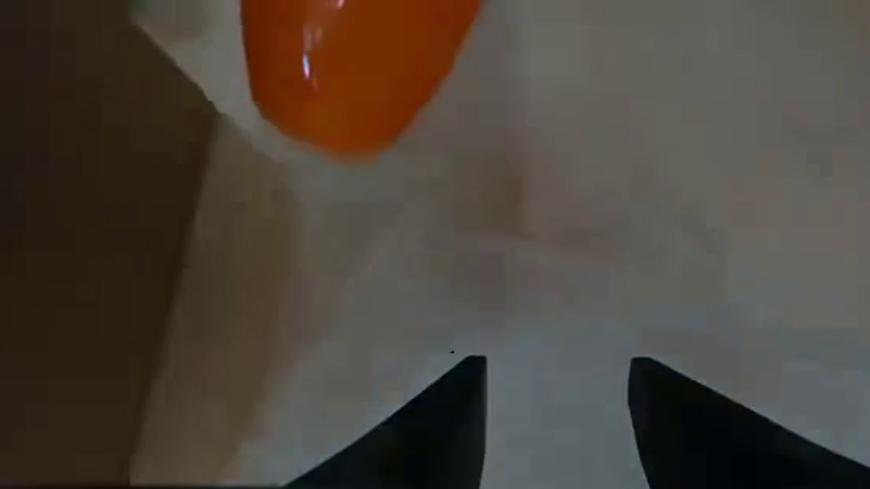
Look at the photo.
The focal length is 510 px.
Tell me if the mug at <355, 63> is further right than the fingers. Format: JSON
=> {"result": false}
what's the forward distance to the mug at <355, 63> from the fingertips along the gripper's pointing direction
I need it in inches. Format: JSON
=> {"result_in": 4.7}
